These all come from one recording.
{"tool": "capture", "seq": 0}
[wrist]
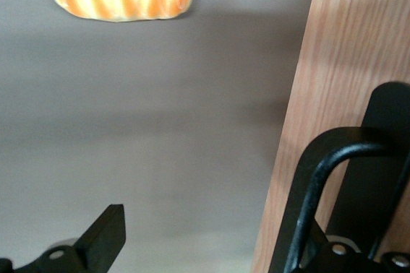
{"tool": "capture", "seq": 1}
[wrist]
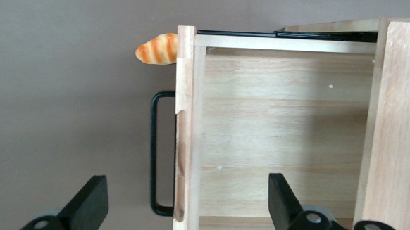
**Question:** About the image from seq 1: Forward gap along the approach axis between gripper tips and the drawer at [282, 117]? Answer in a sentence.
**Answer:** Measured along the approach axis, the fingertips are short of the drawer at [282, 117] by 22.9 cm.

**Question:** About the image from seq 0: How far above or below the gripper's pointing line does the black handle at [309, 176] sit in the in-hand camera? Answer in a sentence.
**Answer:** The TCP, moving up or down in the tool frame to center on the black handle at [309, 176], needs to go 2.8 cm up.

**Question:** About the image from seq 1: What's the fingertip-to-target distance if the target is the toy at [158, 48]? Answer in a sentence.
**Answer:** Measured at the fingertips, my distance to the toy at [158, 48] is 41.0 cm.

